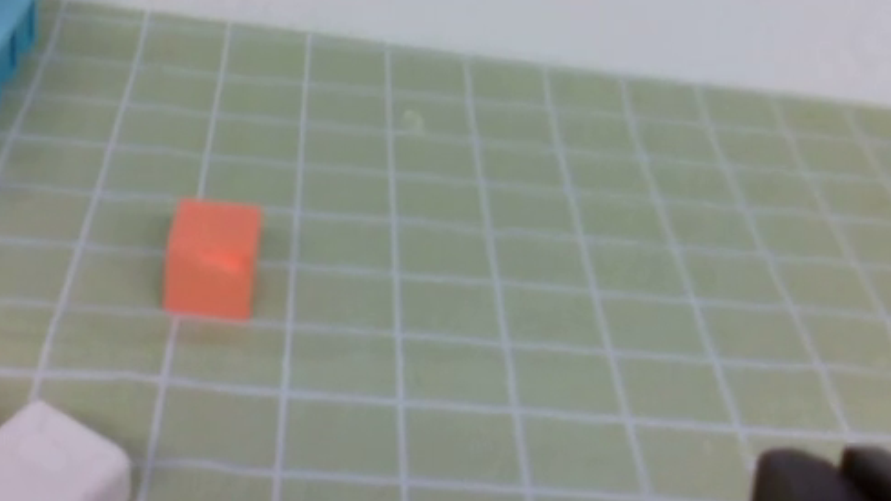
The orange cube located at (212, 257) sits 46.7 centimeters from the camera.
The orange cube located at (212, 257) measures 3.8 centimeters across.
